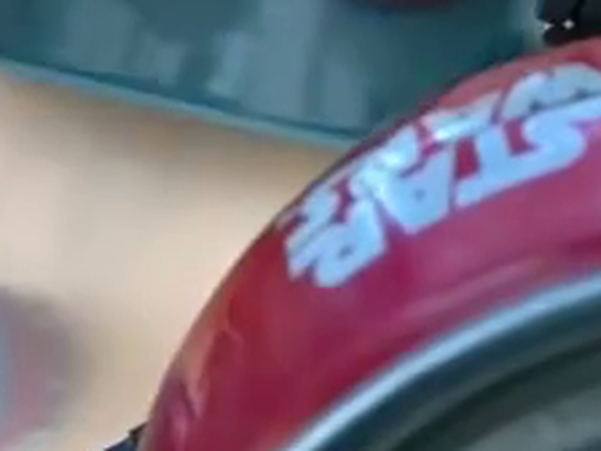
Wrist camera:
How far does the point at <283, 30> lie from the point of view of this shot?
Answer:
32.7 cm
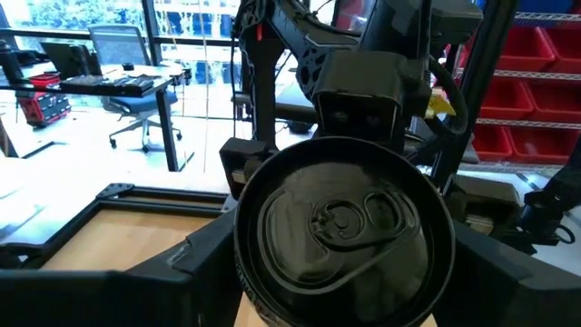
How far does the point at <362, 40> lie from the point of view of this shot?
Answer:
21.4 cm
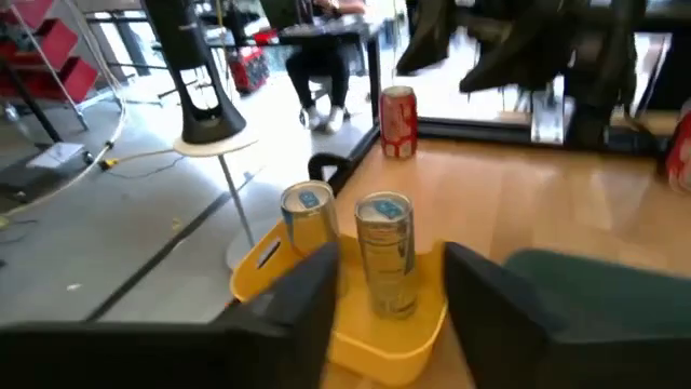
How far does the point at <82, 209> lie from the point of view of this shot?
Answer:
232.5 cm
